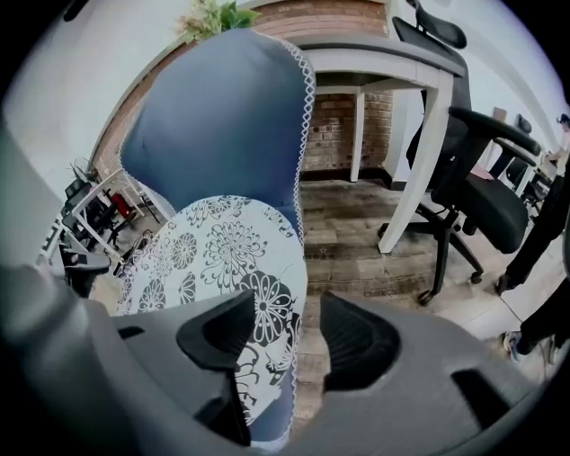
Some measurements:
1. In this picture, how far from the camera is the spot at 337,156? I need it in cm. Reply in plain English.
The spot at 337,156 sits 71.0 centimeters from the camera.
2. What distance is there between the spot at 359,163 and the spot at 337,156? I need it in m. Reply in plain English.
The direct distance between the spot at 359,163 and the spot at 337,156 works out to 0.130 meters.
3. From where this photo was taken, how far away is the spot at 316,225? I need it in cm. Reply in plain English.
From the viewpoint of this photo, the spot at 316,225 is 60.7 centimeters away.
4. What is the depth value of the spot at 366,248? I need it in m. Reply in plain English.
The z-distance from the camera to the spot at 366,248 is 0.478 meters.
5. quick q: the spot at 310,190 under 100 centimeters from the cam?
yes
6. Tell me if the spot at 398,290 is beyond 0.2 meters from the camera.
yes
